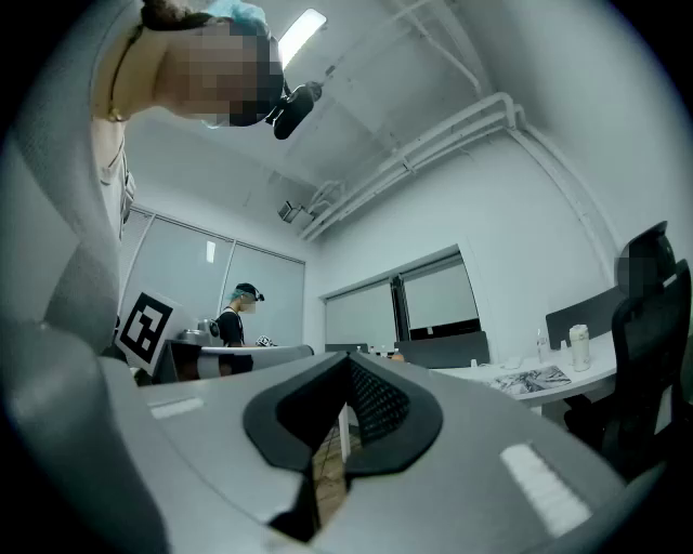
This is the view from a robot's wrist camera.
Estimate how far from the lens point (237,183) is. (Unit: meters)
2.199 m

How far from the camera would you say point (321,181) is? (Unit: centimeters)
261.2 cm

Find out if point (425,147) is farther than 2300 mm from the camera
no

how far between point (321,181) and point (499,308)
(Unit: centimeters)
299.2 cm

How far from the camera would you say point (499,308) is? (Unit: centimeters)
96.1 cm

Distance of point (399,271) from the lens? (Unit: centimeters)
181.6 cm

